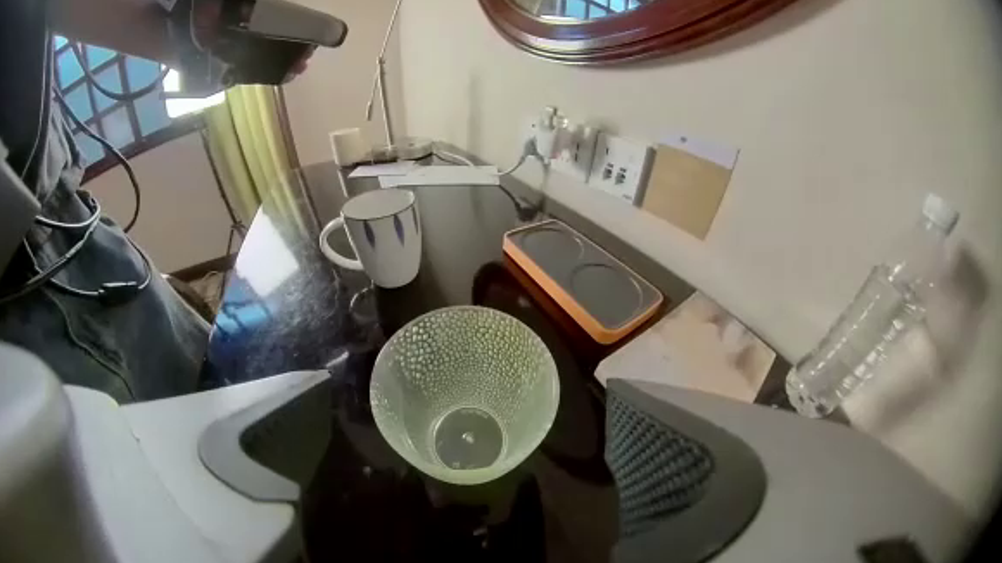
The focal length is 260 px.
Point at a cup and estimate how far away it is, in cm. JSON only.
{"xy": [380, 218], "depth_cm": 22.3}
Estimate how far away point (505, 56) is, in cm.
49.6
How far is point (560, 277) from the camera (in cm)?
26.8
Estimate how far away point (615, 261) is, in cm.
28.6
